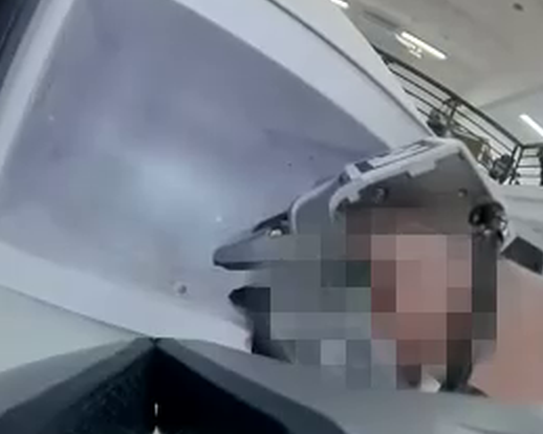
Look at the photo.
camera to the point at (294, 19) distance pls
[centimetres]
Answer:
That's 17cm.
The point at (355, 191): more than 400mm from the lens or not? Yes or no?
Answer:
no
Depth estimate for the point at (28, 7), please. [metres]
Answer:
Its depth is about 0.10m.
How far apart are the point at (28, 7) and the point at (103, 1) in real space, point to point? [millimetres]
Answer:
Straight line: 47mm.
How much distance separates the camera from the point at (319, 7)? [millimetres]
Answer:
Somewhere near 2907mm.
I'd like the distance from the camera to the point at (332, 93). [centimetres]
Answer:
Roughly 20cm from the viewpoint.
